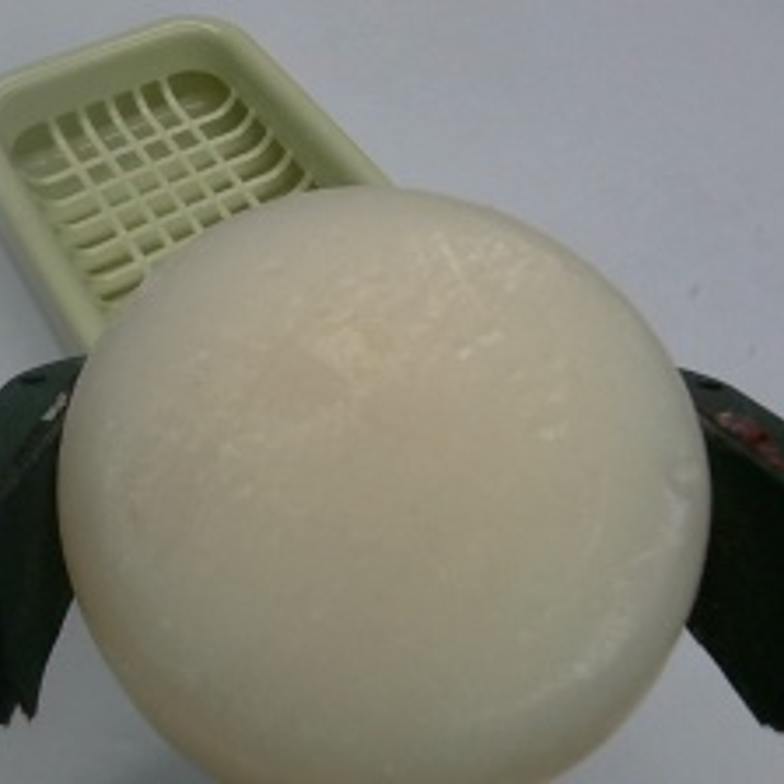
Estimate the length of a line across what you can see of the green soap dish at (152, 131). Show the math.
Real span ≈ 8.6 cm
Edges: (5, 234), (287, 78)
Span in pixels = √((287 - 5)² + (234 - 78)²) = 322 px
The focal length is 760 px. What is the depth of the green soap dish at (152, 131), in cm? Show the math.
Depth = focal length · real span / span in pixels = 760 · 8.6 / 322 = 20.3 cm
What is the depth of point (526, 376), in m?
0.069
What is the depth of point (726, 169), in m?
0.242
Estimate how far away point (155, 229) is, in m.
0.197
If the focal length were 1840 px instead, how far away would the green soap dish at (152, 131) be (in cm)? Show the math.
Depth = focal length · real span / span in pixels = 1840 · 8.6 / 322 = 49.1 cm
